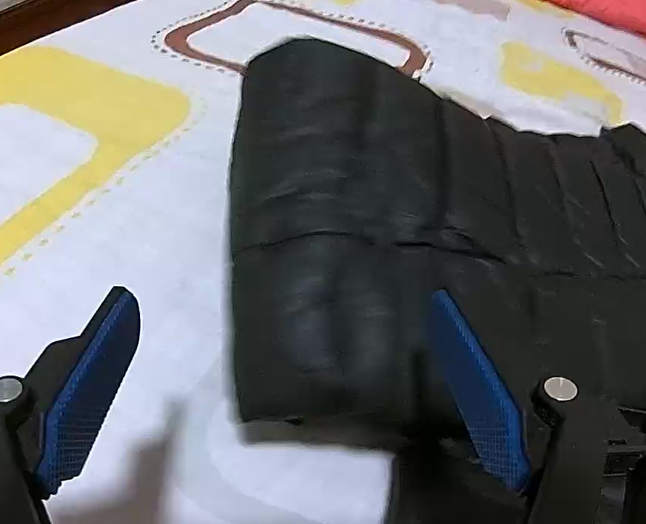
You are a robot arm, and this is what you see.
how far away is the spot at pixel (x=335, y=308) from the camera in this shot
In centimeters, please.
Approx. 15.4 centimeters.
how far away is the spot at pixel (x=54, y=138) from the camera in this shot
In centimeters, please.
Approx. 26.2 centimeters.
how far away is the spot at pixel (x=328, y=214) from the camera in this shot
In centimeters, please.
Approx. 17.5 centimeters.
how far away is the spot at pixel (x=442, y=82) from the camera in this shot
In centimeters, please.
Approx. 42.7 centimeters.
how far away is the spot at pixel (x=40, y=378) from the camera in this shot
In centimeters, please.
Approx. 7.6 centimeters.
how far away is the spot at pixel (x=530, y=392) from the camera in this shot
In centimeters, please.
Approx. 7.9 centimeters.
